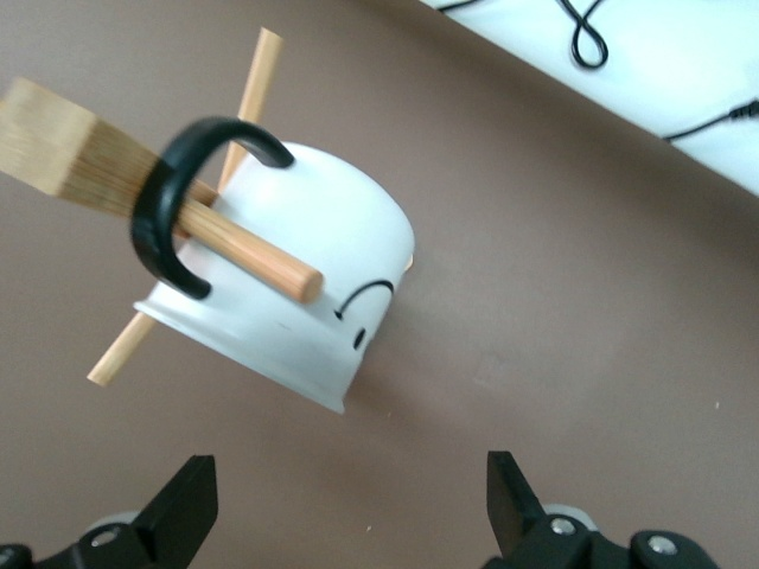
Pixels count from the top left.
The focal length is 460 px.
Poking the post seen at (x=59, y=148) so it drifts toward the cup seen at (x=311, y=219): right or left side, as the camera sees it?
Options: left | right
left

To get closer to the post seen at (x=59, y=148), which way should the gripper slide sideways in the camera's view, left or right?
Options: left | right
left

